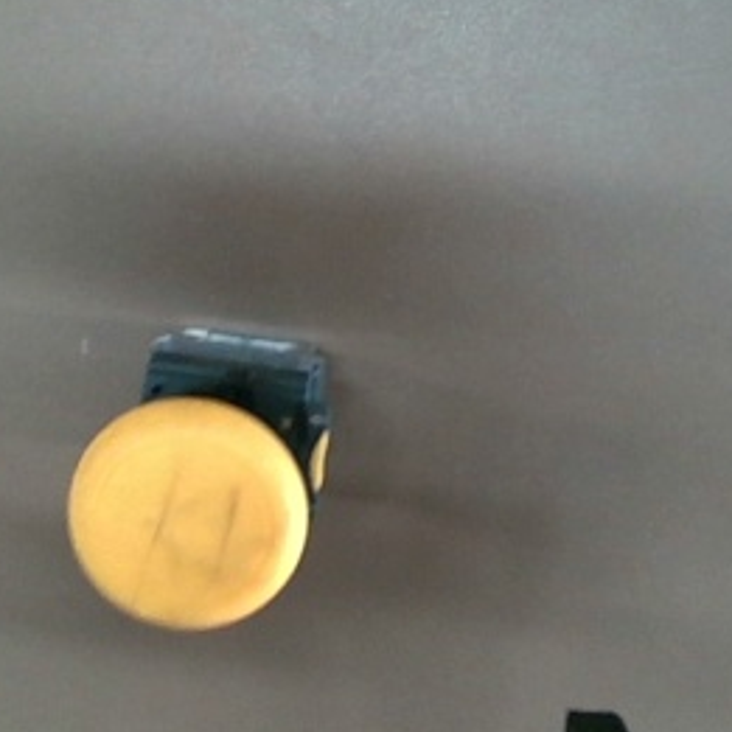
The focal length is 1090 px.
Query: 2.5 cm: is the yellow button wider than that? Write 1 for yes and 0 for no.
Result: 1
